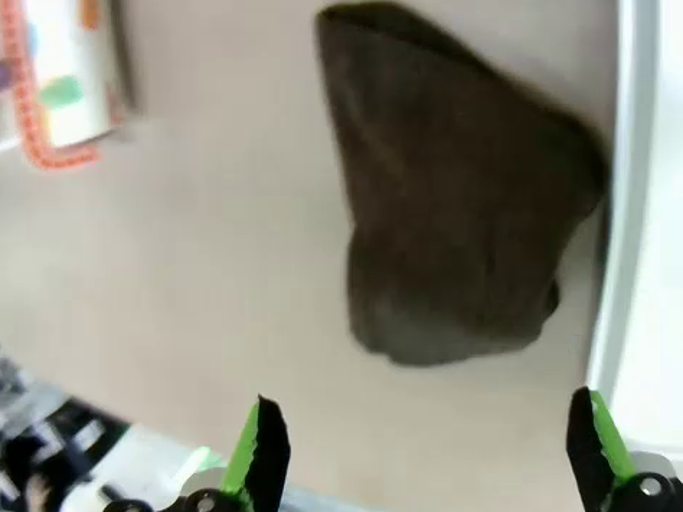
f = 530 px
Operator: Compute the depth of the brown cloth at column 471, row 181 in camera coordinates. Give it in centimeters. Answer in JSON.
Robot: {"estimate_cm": 21.1}
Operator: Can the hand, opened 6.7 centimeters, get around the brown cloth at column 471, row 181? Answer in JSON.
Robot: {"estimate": false}
